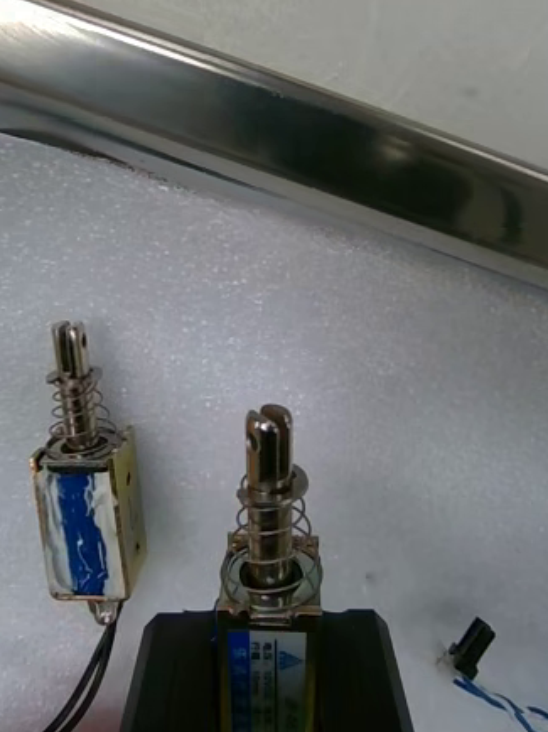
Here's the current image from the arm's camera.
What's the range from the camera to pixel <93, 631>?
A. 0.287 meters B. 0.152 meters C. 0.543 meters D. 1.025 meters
B

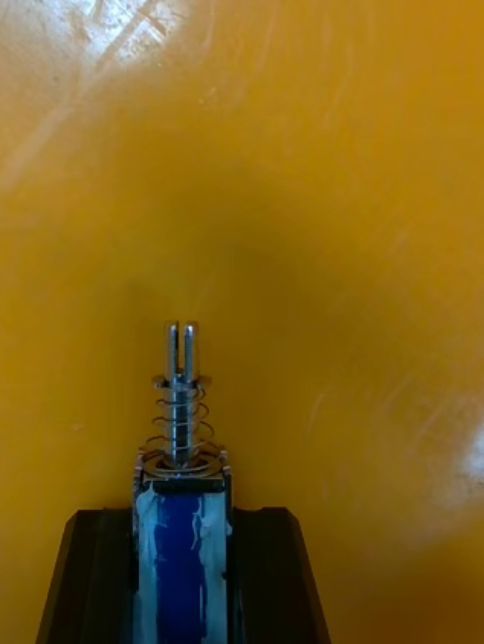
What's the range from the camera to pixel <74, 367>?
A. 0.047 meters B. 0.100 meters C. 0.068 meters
B

